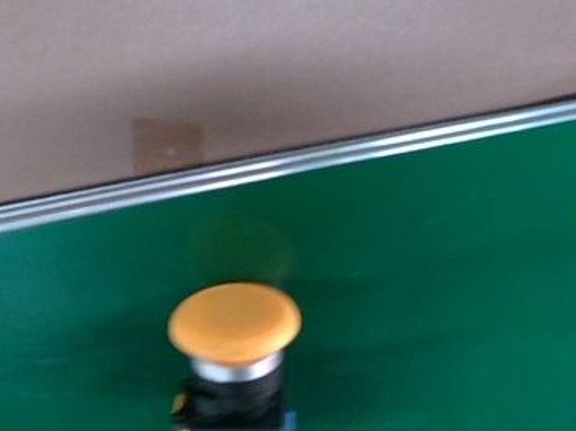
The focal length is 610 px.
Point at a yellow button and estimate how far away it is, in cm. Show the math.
Position in the image: (235, 322)
Edges: (169, 325), (300, 325)
Size in pixels = 300 - 169 = 131 px
Real size ~ 4.1 cm
Distance = focal length * real size / size in pixels = 610 * 4.1 / 131 = 19.1 cm
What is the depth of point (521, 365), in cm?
21.9
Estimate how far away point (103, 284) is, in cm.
19.9
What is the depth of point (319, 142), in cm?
25.5
